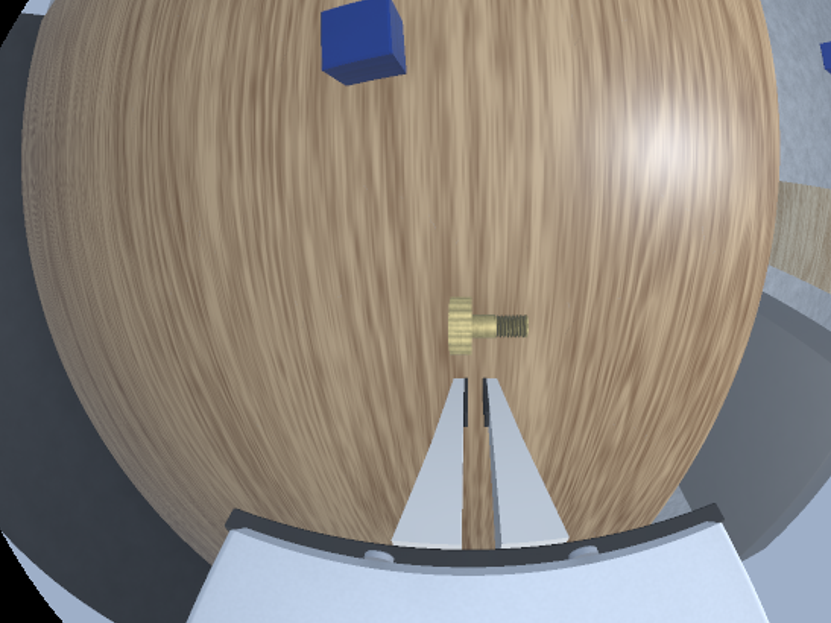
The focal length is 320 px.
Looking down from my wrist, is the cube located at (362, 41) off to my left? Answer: yep
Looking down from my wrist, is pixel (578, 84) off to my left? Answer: nope
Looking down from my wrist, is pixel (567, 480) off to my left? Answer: nope
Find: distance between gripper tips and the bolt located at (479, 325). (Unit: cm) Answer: 5.4 centimeters, roughly.
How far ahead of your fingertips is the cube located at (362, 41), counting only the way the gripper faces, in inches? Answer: Something like 1.8 inches.
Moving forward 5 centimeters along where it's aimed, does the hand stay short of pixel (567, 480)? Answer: yep
